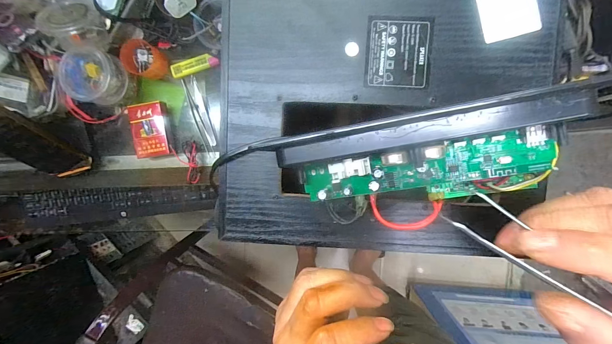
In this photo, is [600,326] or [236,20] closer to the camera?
[600,326]

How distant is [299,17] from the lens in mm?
227

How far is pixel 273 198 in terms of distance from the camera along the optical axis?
0.780 ft

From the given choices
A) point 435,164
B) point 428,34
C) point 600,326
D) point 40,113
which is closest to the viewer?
point 600,326

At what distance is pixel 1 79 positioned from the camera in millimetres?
420

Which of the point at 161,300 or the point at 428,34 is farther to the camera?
the point at 161,300

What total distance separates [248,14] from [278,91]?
0.06 m

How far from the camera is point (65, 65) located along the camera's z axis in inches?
17.04

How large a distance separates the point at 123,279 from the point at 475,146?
4.105ft

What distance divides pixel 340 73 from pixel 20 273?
1018 mm

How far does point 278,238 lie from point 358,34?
0.17 m

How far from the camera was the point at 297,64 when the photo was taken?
0.23m

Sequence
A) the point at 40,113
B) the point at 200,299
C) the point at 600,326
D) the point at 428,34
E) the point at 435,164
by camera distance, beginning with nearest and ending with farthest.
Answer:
the point at 600,326 → the point at 435,164 → the point at 428,34 → the point at 40,113 → the point at 200,299

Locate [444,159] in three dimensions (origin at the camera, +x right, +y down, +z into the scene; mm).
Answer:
(89, -8, 189)

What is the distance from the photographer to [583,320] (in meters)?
0.13

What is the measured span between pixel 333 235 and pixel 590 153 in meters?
1.84

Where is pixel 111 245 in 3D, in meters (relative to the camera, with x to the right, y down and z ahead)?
(-0.709, 0.266, 1.070)

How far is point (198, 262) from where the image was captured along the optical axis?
1016 millimetres

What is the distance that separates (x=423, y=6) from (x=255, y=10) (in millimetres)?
128

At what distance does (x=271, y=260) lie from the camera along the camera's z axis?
1.33 m

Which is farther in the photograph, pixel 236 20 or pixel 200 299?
pixel 200 299

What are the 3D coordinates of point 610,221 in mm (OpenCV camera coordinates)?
(139, 22, 134)

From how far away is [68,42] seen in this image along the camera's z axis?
0.41 metres
